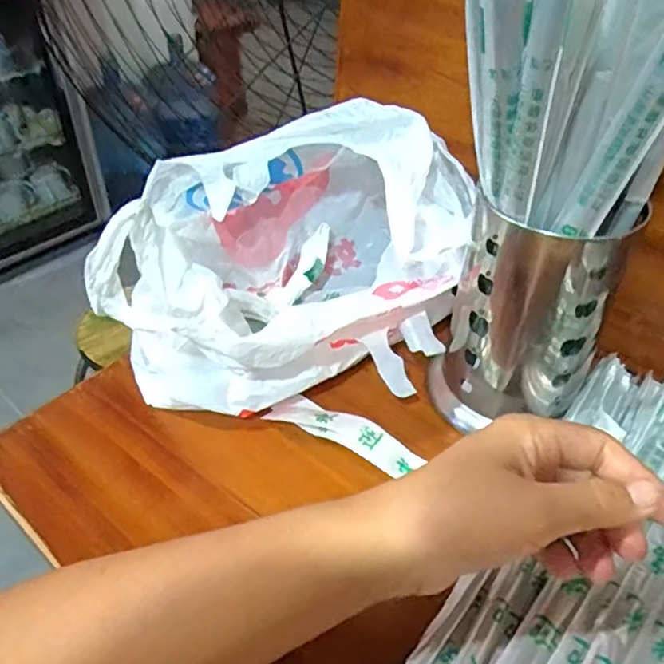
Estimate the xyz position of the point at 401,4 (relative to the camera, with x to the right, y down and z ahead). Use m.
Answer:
(0.051, -0.242, 0.435)

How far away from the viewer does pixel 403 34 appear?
1.480ft

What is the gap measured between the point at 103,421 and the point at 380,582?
0.811ft

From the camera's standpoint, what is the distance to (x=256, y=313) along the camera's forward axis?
45.2 centimetres

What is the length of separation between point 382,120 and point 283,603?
1.060 feet

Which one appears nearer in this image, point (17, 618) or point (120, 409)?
point (17, 618)

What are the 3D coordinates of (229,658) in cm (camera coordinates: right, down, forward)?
(-4.6, 14.6, 26.2)

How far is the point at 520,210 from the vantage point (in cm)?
31.3

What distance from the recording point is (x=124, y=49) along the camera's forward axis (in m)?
1.902

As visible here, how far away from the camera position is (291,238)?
516 millimetres

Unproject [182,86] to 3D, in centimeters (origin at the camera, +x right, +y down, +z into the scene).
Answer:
(-55.7, -91.3, 219.2)

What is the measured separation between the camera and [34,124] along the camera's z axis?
5.454 feet

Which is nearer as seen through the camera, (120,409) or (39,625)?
(39,625)

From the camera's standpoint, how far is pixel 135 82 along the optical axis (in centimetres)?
202.2

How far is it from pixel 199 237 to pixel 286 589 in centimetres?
24.1

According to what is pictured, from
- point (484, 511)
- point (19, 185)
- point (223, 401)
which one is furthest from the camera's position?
point (19, 185)

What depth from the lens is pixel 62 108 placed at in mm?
1663

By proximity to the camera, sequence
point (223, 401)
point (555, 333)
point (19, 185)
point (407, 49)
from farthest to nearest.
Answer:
point (19, 185) → point (407, 49) → point (223, 401) → point (555, 333)

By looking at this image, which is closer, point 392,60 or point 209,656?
point 209,656

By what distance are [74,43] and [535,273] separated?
1.830 m

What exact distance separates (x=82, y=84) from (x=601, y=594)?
1.863m

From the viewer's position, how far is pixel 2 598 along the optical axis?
0.943ft

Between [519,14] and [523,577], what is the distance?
0.900 ft
